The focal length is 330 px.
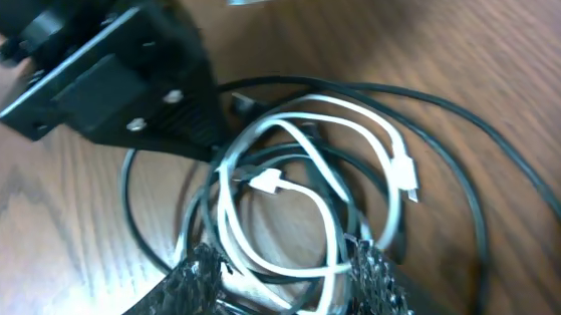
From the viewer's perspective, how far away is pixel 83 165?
0.737 ft

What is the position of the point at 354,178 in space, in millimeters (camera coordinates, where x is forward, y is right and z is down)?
(184, 42, 12)

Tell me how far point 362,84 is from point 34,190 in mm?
236

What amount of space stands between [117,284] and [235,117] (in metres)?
0.12

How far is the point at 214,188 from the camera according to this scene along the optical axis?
0.643ft

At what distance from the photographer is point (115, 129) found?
0.12 meters

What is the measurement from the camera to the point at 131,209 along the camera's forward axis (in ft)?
0.67

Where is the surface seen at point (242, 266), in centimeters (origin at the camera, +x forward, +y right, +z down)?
(17.5, -2.0, 5.8)

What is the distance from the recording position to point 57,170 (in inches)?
8.96

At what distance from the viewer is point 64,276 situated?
0.654 ft

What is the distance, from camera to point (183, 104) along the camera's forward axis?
13.8cm

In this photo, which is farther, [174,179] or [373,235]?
[174,179]

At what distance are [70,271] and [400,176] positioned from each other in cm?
20.5

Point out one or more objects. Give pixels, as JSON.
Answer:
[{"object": "cables", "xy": [300, 177]}]

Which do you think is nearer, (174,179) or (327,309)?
(327,309)

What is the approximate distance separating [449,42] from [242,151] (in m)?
0.14

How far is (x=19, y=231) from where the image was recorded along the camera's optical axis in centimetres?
21.7

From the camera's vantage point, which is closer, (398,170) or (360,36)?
(398,170)
